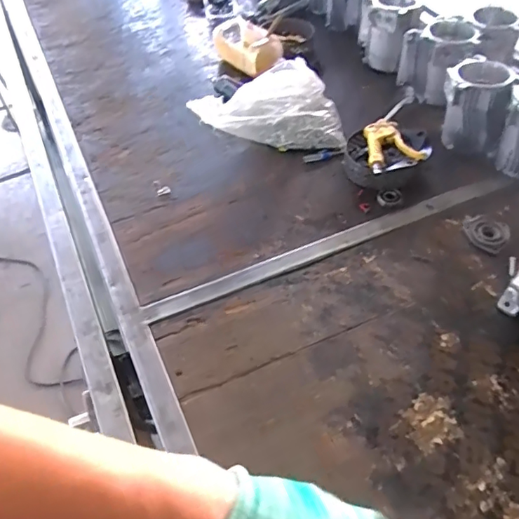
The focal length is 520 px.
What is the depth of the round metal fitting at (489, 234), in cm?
81.8
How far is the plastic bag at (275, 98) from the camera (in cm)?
99.8
